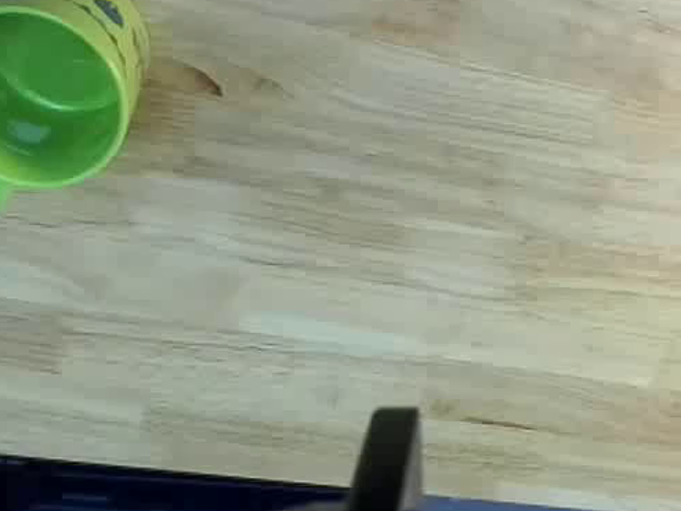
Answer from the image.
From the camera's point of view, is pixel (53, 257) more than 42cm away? Yes.
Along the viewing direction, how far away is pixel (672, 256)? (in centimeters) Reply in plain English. The camera is 66.1cm from pixel (672, 256).
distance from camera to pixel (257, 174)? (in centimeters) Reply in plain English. It's about 62.4cm away.
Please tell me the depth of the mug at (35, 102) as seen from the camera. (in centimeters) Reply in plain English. Roughly 57.6cm from the viewpoint.
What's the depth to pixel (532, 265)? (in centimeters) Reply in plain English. About 66.1cm.
